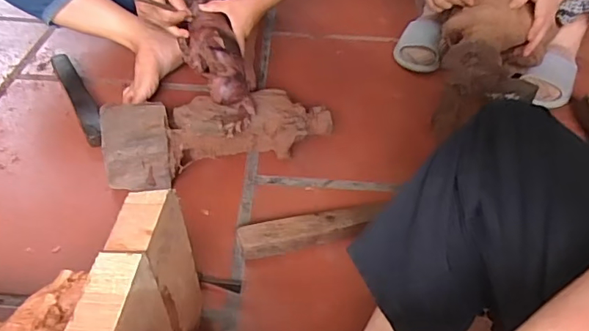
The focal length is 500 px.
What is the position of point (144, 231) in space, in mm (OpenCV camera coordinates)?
(-139, 60, 456)

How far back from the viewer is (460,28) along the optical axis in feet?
2.905

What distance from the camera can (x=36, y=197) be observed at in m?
0.777

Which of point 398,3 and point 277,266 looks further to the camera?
point 398,3

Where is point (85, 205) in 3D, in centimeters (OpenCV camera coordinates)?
(-32.9, 6.3, 77.5)

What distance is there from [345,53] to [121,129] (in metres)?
0.596

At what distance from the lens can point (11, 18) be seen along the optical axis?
46.87 inches

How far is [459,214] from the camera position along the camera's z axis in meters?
0.506

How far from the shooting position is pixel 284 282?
68.0cm

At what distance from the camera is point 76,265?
2.297 feet

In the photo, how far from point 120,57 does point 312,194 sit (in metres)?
0.560

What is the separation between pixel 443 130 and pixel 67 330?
695 mm

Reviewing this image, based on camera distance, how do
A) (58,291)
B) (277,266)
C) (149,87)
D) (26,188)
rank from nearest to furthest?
(58,291) → (277,266) → (26,188) → (149,87)

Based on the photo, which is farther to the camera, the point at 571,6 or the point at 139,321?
the point at 571,6

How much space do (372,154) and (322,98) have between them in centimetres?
16.3

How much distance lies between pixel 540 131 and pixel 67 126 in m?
0.754

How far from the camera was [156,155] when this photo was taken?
2.444 feet

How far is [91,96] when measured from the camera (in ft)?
3.146

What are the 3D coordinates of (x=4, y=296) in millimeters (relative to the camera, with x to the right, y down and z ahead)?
(-378, 171, 636)

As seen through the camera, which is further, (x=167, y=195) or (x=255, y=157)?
(x=255, y=157)

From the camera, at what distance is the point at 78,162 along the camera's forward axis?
2.699ft

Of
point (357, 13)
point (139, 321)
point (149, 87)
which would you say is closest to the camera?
point (139, 321)

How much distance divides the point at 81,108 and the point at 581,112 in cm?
98.3
